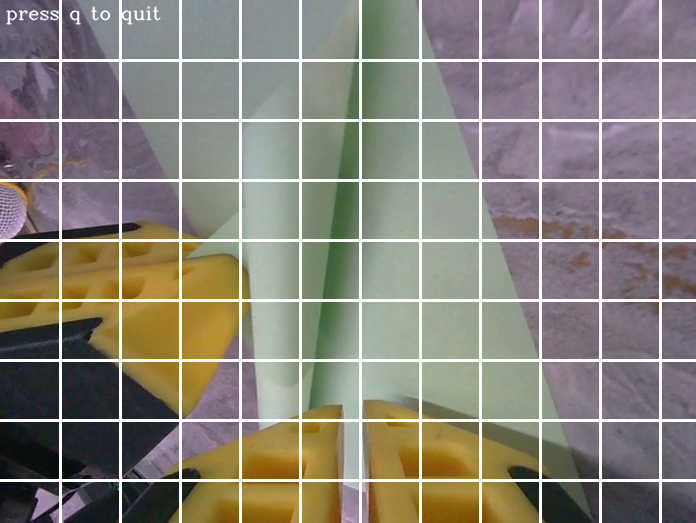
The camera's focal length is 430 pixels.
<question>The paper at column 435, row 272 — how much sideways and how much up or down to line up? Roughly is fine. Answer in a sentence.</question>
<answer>Aiming the tool tip at the paper at column 435, row 272 without moving forward requires 1 cm right and 4 cm up.</answer>
